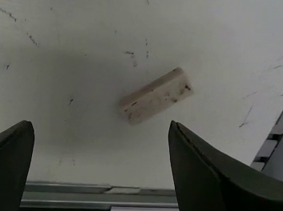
Input: Estimate the actual length of the small off-white eraser at 155,97.
[A] 4.2 inches
[B] 2.1 inches
Output: [B]
Input: I'm about to grab the small off-white eraser at 155,97. How wide is it?
Output: 0.9 inches
Input: Range to the small off-white eraser at 155,97?
[A] 9.0 inches
[B] 16.9 inches
Output: [A]
